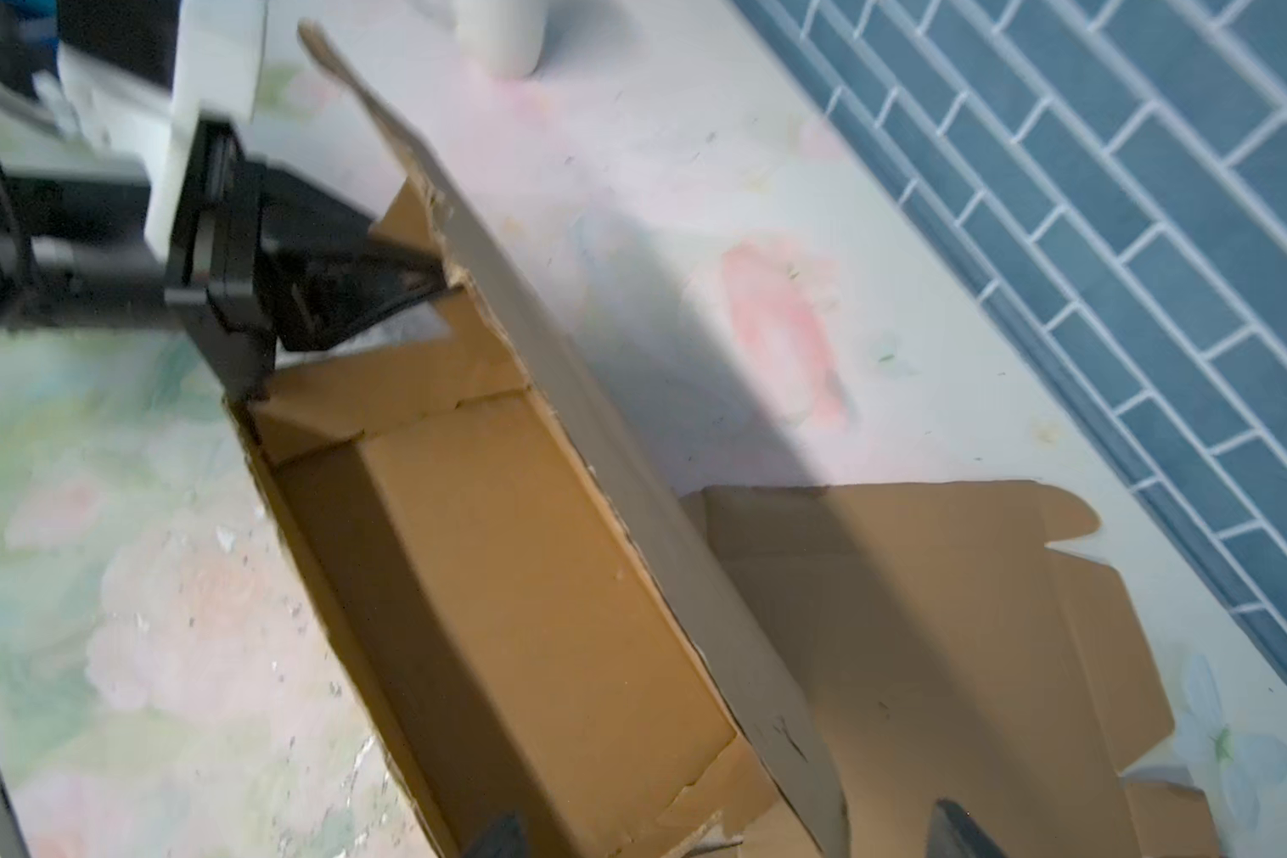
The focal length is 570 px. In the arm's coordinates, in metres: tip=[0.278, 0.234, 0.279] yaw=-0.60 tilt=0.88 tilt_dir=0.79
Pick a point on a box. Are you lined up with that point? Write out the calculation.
Box: pixel (577, 687)
Spot straight below the gripper: (616, 784)
Offset right in the image ≈ -0.024 m
Offset up in the image ≈ 0.048 m
Image right, in the arm's axes = (cos(yaw), sin(yaw)) = (cos(-0.60), sin(-0.60)) = (0.825, -0.565)
Image up, in the arm's axes = (-sin(yaw), cos(yaw)) = (0.565, 0.825)
Move = offset right · image right + offset up · image up = -0.024 · (0.825, -0.565) + 0.048 · (0.565, 0.825) = (0.007, 0.053) m
Target = tip + move = (0.278, 0.234) + (0.007, 0.053) = (0.285, 0.287) m
Length of the move = √(0.007² + 0.053²) = 0.053 m
Lined up (within 0.02 m)? 0.053 ≥ 0.02, so no
